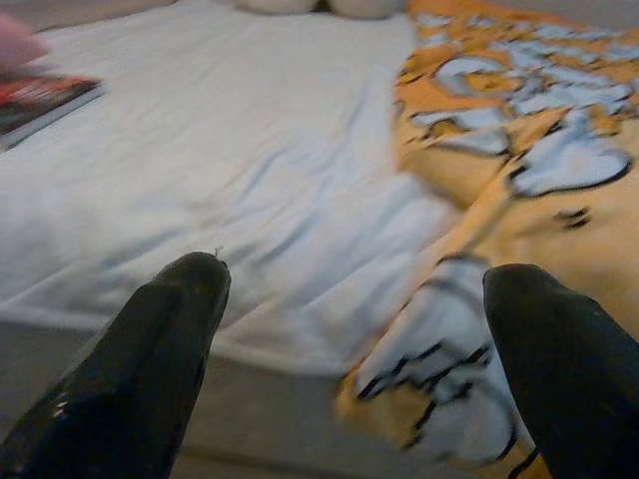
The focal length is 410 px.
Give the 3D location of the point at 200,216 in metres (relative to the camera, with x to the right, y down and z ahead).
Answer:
(-0.109, -0.023, 0.350)

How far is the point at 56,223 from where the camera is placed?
348mm

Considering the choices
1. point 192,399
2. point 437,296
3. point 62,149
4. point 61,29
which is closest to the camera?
point 192,399

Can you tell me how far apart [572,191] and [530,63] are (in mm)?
543

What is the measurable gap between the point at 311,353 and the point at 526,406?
244 millimetres

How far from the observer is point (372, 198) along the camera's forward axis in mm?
363

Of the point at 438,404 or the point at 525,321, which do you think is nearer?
the point at 525,321

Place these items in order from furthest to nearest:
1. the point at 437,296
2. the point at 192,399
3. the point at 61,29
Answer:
1. the point at 61,29
2. the point at 437,296
3. the point at 192,399

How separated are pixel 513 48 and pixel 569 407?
92.4 centimetres

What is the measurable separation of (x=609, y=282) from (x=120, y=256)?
1.213 feet

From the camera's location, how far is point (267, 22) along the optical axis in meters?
0.938

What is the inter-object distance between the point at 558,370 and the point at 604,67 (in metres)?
0.908

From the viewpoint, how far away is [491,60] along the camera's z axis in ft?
2.359

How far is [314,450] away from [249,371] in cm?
12.1

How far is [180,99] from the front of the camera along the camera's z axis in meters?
0.528

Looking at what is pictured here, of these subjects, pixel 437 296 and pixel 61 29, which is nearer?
pixel 437 296

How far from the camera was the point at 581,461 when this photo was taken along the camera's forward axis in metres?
0.067

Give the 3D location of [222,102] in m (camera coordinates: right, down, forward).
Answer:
(-0.137, -0.184, 0.529)

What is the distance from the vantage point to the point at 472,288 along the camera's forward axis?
0.292 m

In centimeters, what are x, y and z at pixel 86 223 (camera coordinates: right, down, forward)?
(-20.7, -1.7, 34.7)

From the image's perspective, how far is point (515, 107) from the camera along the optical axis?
1.742ft

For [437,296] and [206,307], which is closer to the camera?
[206,307]

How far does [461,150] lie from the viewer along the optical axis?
0.366 metres
